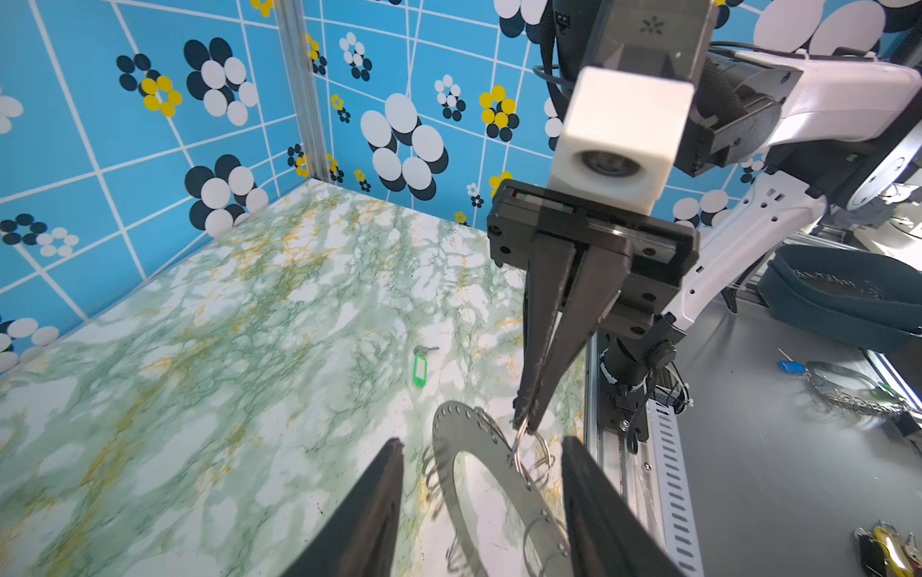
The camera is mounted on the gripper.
how far ahead of the gripper tips is the green key tag along its axis
12.1 in
In the photo, does the green key tag appear to the left of the hand?
Yes
